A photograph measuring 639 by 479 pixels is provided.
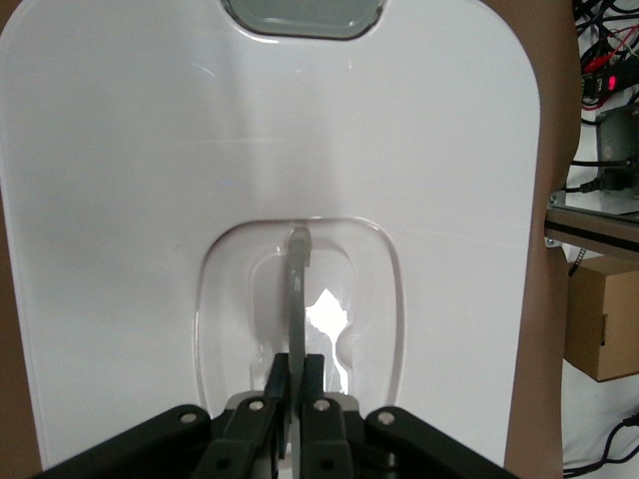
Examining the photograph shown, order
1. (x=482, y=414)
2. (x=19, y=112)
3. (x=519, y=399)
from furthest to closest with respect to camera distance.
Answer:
(x=519, y=399) > (x=482, y=414) > (x=19, y=112)

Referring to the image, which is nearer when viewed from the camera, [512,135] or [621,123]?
[512,135]

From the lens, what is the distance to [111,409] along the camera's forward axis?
170mm

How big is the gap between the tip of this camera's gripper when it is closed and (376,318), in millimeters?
49

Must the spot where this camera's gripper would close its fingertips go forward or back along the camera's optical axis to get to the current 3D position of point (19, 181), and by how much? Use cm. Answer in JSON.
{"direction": "back", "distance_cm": 1.8}

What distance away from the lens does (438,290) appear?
7.31 inches

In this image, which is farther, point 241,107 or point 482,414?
point 482,414

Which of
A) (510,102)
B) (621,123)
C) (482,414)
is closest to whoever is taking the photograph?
(510,102)

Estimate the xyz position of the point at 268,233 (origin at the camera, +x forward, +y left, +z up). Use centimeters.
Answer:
(16.8, 2.4, 0.5)

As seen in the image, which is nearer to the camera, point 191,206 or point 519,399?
point 191,206

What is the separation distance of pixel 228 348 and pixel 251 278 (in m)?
0.034

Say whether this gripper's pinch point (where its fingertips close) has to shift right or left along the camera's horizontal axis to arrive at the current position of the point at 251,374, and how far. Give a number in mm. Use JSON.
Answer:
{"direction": "left", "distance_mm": 23}

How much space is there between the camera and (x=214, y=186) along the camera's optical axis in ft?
0.522

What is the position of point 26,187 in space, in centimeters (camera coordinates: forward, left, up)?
(14.6, 11.3, 2.2)

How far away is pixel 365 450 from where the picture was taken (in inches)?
4.23

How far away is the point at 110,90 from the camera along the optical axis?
14.6 centimetres

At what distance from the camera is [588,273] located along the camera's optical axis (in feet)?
1.879

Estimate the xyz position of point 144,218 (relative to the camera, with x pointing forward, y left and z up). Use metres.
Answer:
(0.156, 0.072, 0.010)

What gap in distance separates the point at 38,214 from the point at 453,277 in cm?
17.9

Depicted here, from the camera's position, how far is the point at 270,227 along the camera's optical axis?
0.168m

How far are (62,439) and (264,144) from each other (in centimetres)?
15.8

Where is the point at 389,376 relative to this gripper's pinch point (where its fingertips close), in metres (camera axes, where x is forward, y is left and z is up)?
(0.026, -0.043, -0.003)

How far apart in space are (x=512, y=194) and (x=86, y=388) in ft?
0.692

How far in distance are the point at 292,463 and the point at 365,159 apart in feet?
0.404

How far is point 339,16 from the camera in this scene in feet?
0.499

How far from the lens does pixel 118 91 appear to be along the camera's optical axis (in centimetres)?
14.7

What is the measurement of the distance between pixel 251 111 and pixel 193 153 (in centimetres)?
2.9
